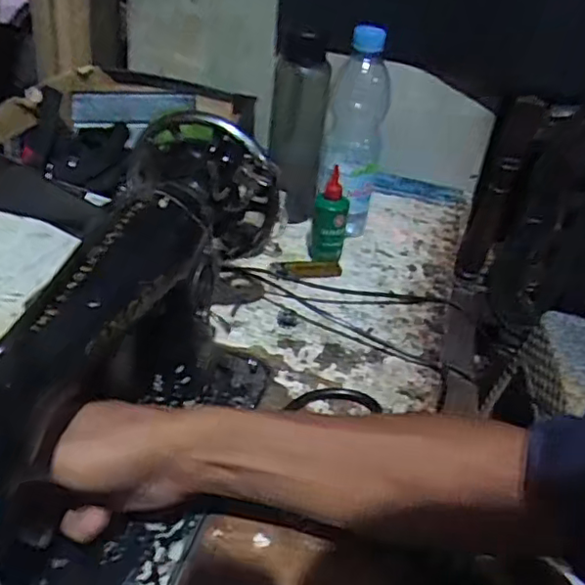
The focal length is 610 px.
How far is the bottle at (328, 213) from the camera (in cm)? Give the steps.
Endpoints: (337, 165), (322, 262)
True size ~ 11.0 cm
Size in the image = sqrt((337 - 322)**2 + (262 - 165)**2) = 98 px
Depth = focal length * true size / size in the image = 610 * 11.0 / 98 = 68.5 cm
